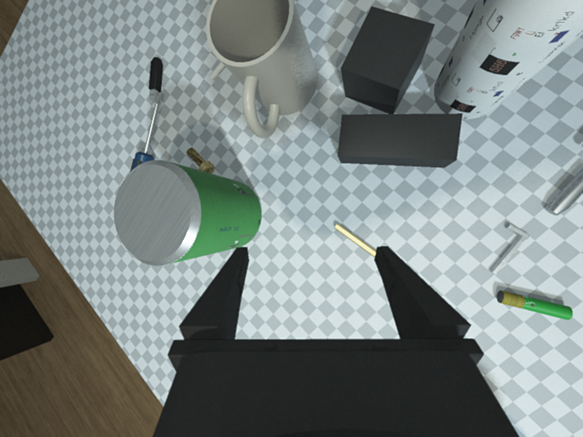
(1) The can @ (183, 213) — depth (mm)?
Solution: 163 millimeters
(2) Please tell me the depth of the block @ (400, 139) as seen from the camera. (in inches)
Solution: 7.8 inches
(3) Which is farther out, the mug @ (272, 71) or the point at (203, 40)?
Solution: The point at (203, 40)
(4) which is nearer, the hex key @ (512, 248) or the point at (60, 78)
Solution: The hex key @ (512, 248)
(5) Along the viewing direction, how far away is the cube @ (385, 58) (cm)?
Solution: 18.6 centimeters
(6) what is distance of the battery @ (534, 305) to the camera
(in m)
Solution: 0.191 meters
